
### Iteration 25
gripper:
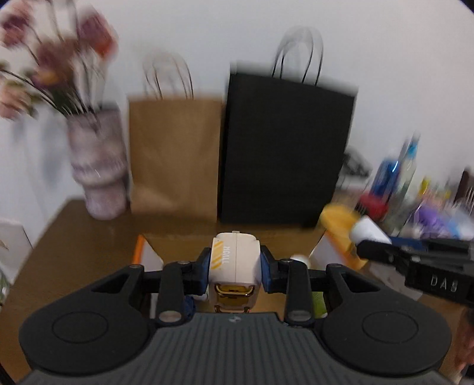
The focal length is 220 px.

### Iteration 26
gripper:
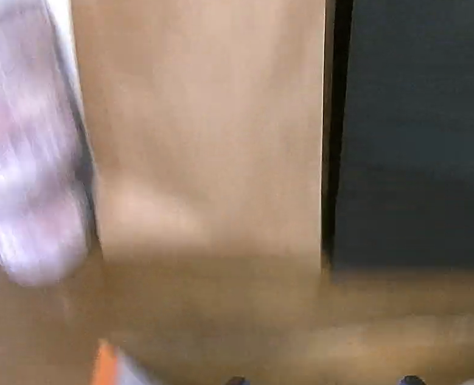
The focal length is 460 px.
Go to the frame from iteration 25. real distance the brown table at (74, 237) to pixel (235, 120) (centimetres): 42
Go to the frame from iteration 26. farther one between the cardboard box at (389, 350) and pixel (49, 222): pixel (49, 222)
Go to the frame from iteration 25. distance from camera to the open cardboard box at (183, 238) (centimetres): 35
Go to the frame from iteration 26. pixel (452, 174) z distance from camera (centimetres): 31
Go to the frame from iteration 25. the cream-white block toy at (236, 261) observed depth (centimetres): 13
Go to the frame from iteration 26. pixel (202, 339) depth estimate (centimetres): 33
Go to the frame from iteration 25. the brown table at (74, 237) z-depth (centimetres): 39
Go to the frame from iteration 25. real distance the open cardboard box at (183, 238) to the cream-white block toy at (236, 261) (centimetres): 24
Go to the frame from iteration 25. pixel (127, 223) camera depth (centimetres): 46
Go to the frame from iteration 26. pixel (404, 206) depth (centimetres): 33
